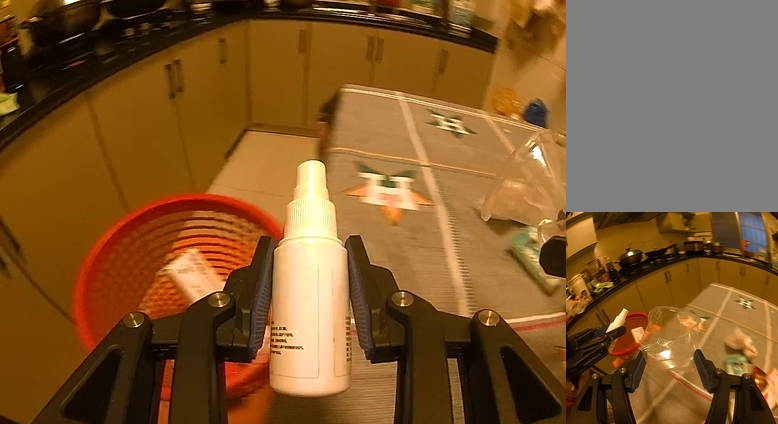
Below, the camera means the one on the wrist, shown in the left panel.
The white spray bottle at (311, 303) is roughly 1.1 in across.
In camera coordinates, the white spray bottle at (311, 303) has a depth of 3.5 in.
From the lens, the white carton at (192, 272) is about 10.9 in away.
